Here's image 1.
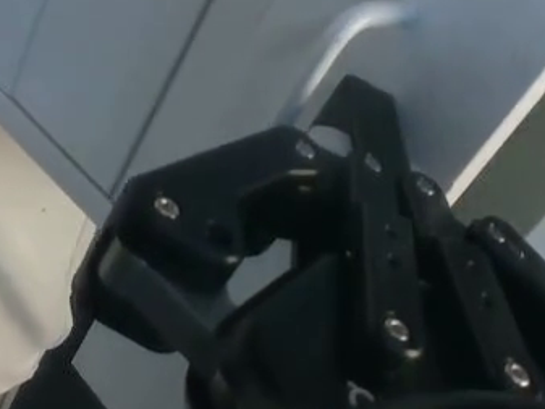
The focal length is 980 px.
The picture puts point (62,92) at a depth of 0.457m.
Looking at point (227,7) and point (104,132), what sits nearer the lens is point (227,7).
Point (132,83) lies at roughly 0.429m from the camera.
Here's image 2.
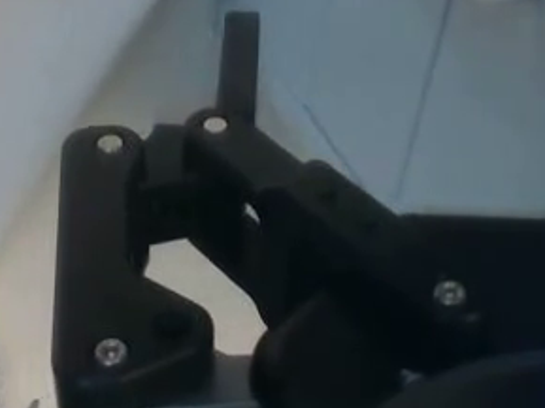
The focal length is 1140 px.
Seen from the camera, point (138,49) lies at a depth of 0.545m.
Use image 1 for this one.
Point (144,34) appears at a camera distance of 0.418m.
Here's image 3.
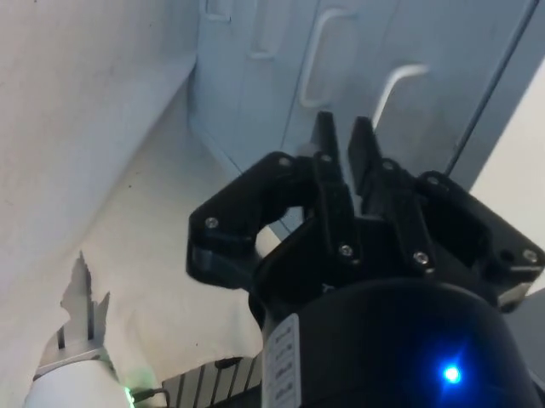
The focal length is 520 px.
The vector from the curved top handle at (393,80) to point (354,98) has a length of 0.066m.
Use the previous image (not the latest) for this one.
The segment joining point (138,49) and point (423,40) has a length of 0.196m.
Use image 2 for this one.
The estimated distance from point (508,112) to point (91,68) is 0.233m.
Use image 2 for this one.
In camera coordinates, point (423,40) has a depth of 0.387m.
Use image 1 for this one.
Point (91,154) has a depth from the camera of 0.455m.
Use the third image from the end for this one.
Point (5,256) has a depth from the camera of 0.787m.
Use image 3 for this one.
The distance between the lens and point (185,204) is 0.661m.
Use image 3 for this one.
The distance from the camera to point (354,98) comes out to 0.339m.
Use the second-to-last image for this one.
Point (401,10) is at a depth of 0.398m.
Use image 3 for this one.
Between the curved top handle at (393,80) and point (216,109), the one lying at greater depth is point (216,109).
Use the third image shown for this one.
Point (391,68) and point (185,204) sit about 0.406m from each other.
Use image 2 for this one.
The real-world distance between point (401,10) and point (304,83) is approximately 0.093m.
